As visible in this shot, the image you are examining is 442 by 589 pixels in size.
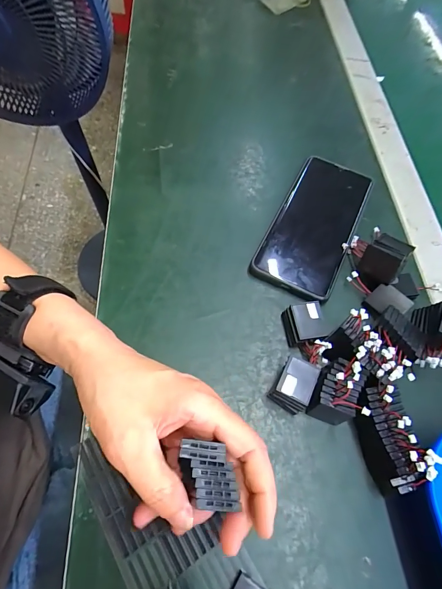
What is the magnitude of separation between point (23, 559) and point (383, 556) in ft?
1.076

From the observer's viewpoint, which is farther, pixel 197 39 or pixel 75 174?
pixel 75 174

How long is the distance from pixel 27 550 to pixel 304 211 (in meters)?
0.434

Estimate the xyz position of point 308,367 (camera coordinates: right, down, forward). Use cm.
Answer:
(6.6, 5.5, 25.1)

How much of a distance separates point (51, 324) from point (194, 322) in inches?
4.25

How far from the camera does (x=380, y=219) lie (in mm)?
349

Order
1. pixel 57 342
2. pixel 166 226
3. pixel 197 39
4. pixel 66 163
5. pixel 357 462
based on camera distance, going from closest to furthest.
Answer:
pixel 57 342 → pixel 357 462 → pixel 166 226 → pixel 197 39 → pixel 66 163

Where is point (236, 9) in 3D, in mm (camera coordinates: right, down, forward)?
(24, -454, 531)

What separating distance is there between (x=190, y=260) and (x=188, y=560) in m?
0.224

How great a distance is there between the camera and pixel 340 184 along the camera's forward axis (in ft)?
1.138

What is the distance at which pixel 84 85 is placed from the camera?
0.490 meters

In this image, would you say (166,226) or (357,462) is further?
(166,226)

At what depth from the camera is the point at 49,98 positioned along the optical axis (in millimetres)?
516

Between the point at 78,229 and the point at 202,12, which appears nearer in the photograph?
the point at 202,12

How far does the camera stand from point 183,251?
0.317 m

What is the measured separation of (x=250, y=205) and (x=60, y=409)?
331 millimetres

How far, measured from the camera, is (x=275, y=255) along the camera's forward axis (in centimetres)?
31.1

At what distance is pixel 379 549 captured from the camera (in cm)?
22.1

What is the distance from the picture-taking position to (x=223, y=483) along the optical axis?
7.23 inches

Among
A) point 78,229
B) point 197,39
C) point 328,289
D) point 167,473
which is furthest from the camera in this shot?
point 78,229

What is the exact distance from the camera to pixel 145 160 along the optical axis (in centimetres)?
36.5

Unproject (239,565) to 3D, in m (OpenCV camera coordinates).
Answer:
(0.012, 0.172, 0.212)

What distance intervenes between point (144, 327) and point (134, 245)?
3.42 inches
